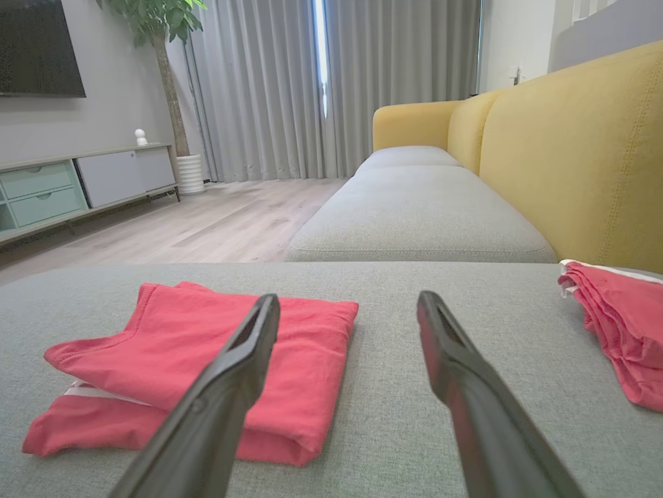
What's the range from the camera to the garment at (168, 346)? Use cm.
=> Estimated at 28 centimetres.
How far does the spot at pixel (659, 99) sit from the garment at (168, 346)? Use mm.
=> Estimated: 698 millimetres.
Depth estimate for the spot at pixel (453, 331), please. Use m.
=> It's 0.09 metres away.
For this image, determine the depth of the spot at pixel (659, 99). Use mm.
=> Approximately 468 millimetres.
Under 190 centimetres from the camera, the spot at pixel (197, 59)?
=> nope
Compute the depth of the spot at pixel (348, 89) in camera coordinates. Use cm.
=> Looks like 351 centimetres.
